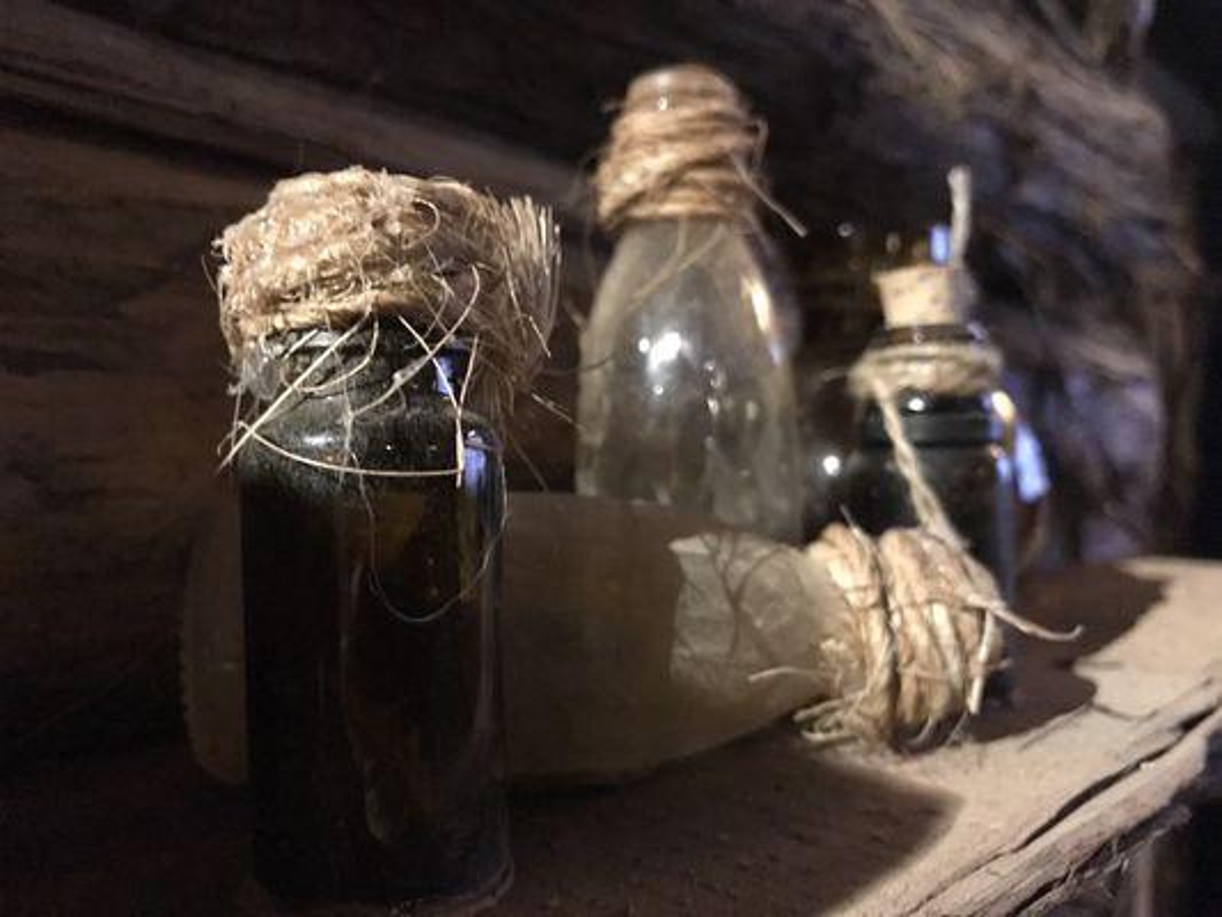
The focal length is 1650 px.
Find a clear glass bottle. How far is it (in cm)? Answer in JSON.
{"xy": [372, 629], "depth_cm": 18.3}
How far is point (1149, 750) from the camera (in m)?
0.234
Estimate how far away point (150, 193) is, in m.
0.243
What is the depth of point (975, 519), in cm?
26.3
